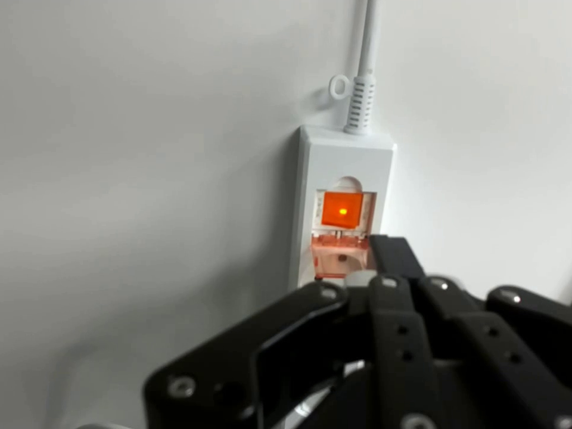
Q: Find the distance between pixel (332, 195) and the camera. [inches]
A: 9 in
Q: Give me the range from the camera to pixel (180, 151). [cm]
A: 26 cm
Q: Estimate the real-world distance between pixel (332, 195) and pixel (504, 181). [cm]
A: 12 cm
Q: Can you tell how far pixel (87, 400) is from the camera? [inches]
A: 13 in
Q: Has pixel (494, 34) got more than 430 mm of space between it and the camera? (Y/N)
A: N
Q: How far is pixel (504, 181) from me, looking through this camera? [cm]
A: 27 cm
